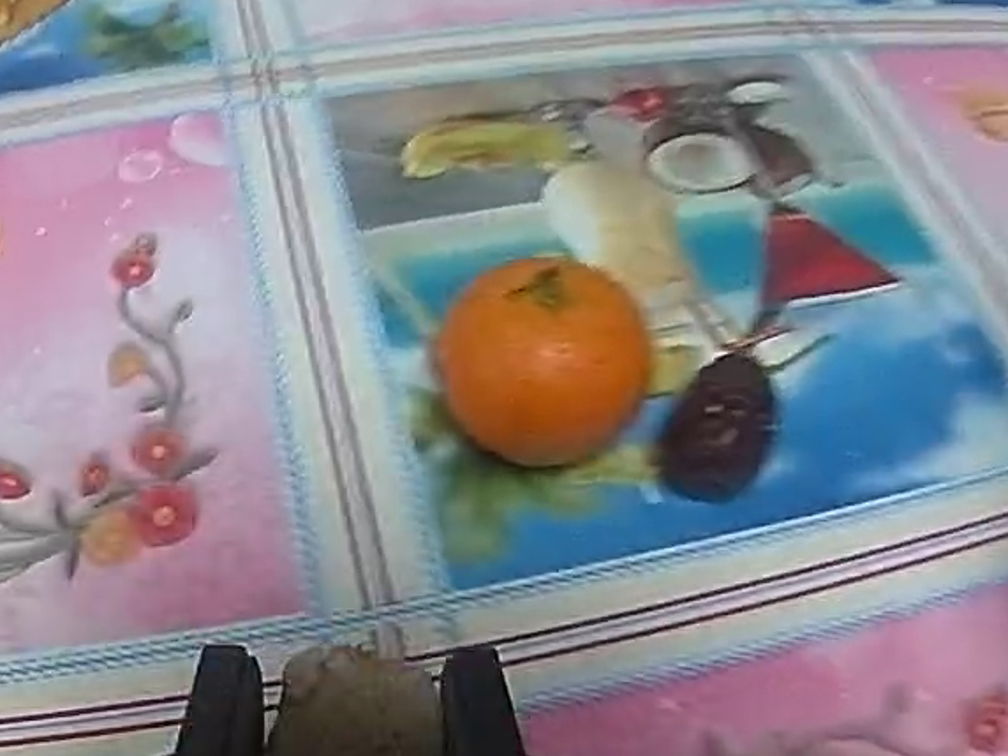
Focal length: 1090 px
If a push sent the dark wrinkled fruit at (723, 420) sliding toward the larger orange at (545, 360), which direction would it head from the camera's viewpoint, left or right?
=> Left
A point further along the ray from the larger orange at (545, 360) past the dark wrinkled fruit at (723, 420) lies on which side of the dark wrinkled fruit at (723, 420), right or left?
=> Right
